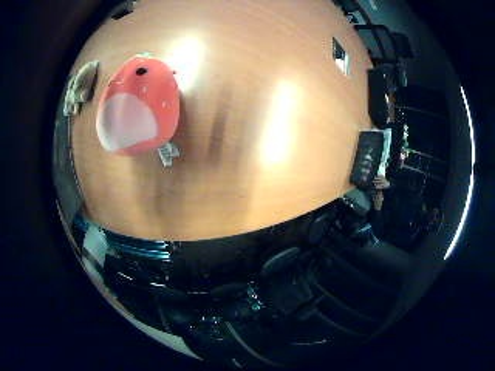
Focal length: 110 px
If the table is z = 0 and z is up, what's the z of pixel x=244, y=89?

0.0 cm.

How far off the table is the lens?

21.5 cm.

